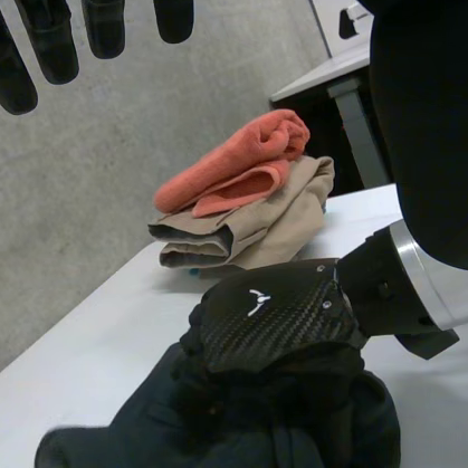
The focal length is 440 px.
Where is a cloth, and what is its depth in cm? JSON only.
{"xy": [238, 172], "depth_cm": 59.4}
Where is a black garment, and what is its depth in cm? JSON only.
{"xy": [258, 428], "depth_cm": 24.0}
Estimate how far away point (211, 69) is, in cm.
146.8
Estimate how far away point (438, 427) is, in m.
0.29
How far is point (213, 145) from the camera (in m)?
1.38
